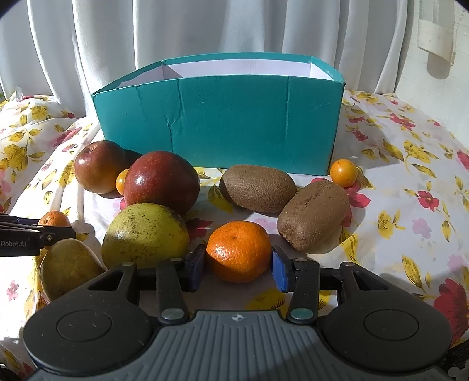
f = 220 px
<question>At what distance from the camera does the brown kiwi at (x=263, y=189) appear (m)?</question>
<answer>0.175 m</answer>
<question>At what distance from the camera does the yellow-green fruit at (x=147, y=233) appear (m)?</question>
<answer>0.122 m</answer>
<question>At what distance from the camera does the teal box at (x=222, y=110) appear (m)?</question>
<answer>0.195 m</answer>
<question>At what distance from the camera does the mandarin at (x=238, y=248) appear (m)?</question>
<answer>0.119 m</answer>
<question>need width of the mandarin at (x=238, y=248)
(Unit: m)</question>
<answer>0.038 m</answer>
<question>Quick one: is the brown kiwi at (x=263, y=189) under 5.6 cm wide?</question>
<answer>yes</answer>
